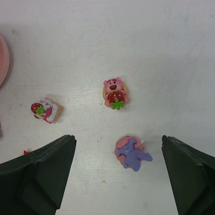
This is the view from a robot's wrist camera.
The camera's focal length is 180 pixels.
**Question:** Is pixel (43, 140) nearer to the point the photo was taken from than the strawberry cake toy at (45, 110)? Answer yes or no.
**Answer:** No.

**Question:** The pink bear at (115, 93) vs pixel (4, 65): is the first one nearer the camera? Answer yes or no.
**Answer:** Yes.

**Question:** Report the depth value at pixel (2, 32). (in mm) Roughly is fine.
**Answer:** About 415 millimetres.

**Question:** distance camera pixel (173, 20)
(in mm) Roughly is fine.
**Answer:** About 370 millimetres.

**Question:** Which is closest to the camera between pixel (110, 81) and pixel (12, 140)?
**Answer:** Pixel (110, 81).

